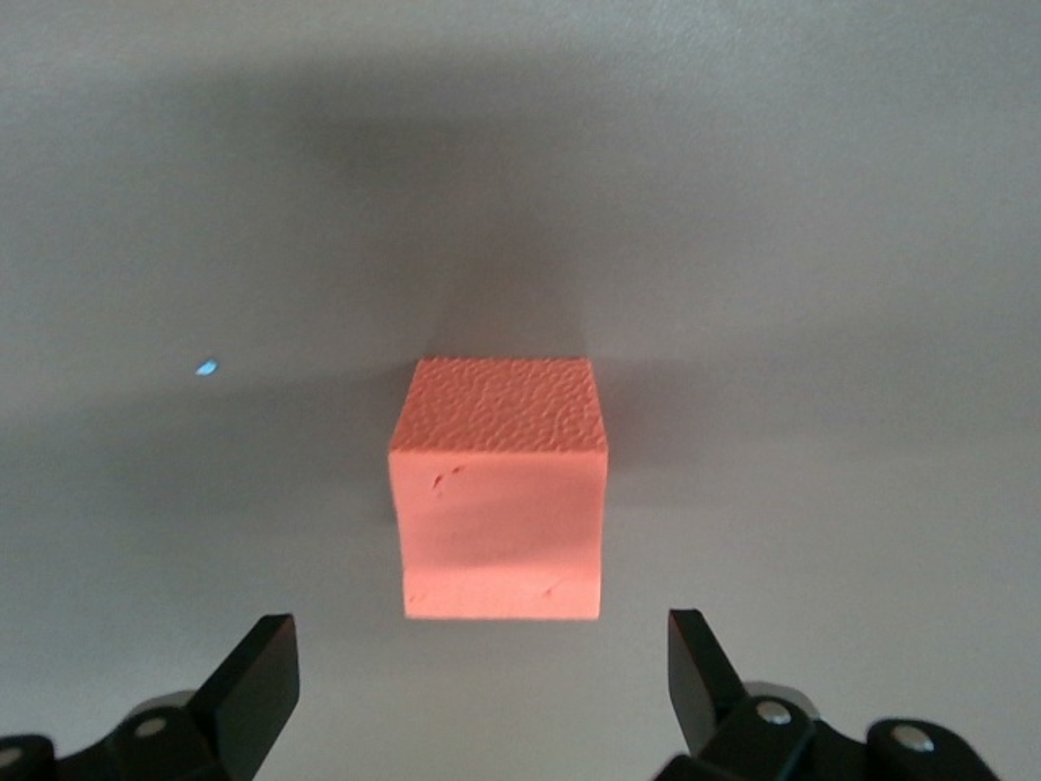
Q: Do you know how wide the orange block near (501, 506) is?
A: 0.06 metres
B: 0.04 metres
A: A
